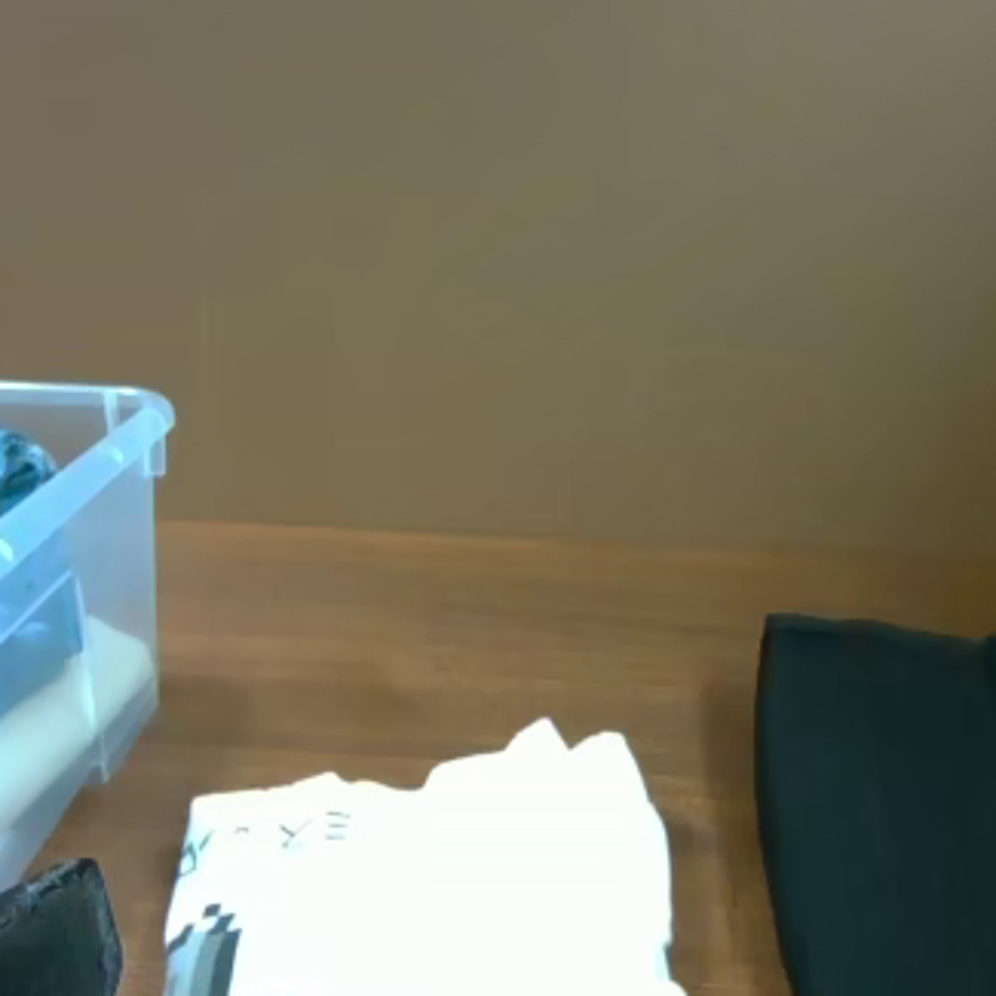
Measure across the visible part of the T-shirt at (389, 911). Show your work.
Actual size ≈ 15.8 cm
Edges: (170, 911), (672, 911)
Size in pixels = 672 − 170 = 502 px
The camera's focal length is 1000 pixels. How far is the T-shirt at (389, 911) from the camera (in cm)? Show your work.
Depth = focal length × actual size ÷ size in pixels = 1000 × 15.8 ÷ 502 = 31.5 cm
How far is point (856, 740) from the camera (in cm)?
38.4
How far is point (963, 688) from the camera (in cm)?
41.1
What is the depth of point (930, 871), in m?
0.325
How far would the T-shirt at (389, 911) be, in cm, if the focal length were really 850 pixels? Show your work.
Depth = focal length × actual size ÷ size in pixels = 850 × 15.8 ÷ 502 = 26.8 cm
